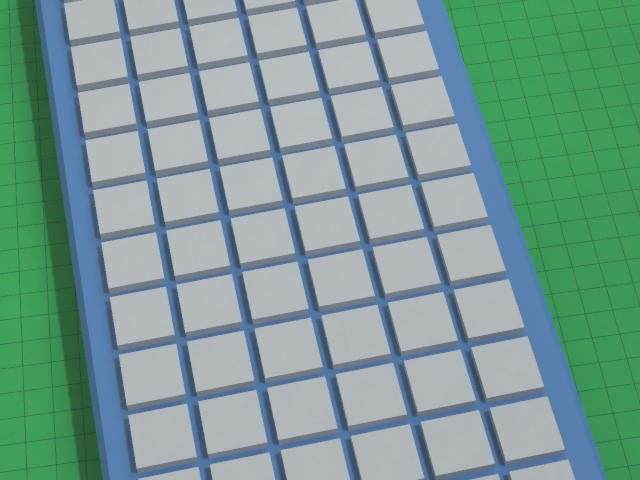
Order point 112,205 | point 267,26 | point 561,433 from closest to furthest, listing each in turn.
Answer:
point 561,433 → point 112,205 → point 267,26

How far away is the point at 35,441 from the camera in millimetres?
421

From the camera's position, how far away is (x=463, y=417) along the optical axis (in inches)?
15.87

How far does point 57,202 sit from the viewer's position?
466 millimetres

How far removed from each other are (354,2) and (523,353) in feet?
0.449

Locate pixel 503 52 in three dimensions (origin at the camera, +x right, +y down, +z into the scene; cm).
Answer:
(6.0, -6.1, 49.5)

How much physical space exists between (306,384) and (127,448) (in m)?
0.051

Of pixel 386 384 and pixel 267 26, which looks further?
pixel 267 26

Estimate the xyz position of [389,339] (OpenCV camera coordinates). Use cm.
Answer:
(1.9, 2.8, 42.0)

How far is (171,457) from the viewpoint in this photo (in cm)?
39.9

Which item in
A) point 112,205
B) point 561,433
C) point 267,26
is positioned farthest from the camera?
point 267,26

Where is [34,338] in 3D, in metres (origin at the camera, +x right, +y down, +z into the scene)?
(-0.083, 0.029, 0.440)

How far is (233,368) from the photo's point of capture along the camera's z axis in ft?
1.356

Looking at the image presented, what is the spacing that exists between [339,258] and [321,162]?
35mm

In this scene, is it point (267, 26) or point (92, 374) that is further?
point (267, 26)

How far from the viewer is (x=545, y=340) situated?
0.419 metres

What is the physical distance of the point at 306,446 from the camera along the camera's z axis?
40.0cm

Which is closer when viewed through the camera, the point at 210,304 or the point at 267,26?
the point at 210,304

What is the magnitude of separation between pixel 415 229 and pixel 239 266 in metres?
0.052

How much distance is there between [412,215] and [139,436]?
103mm

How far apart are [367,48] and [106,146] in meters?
0.088

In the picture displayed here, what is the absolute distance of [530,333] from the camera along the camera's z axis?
42.0 centimetres

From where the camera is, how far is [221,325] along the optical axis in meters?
0.421
